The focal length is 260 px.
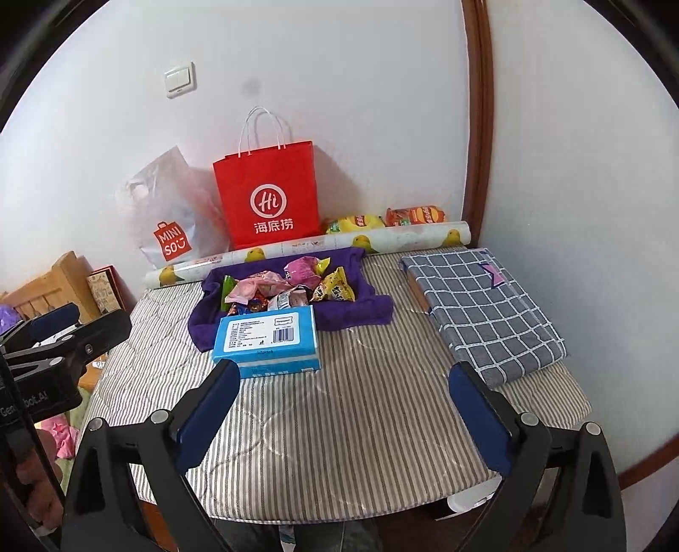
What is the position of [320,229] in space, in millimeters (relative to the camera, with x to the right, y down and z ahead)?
(-63, -156, 673)

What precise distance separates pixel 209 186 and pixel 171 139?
18.6cm

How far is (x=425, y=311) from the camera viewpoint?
18.44 inches

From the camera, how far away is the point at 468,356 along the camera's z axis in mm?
341

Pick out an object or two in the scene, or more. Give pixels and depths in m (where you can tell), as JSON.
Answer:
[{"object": "red paper bag", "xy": [267, 195], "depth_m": 0.549}, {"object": "tissue pack", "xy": [267, 342], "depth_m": 0.351}, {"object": "purple cloth", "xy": [361, 312], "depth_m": 0.437}, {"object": "paper roll", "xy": [297, 250]}, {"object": "folded checked cloth", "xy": [482, 303], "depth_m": 0.441}, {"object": "white Miniso bag", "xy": [170, 212], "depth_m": 0.489}]

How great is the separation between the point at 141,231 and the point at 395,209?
0.694 metres

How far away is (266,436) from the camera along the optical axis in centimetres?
29.3

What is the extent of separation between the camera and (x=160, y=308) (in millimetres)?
514

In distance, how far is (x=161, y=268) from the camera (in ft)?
1.824

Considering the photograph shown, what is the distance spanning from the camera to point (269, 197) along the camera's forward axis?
552mm

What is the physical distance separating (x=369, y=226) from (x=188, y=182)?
0.473 m

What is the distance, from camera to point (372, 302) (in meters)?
0.440

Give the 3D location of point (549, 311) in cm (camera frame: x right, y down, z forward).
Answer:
(49.3, 5.3, 48.5)

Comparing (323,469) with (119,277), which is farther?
(119,277)

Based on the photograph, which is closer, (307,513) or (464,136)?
(307,513)

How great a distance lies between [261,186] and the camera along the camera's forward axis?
0.534 metres

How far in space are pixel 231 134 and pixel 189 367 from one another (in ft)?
1.809

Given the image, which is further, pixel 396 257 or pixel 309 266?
pixel 396 257
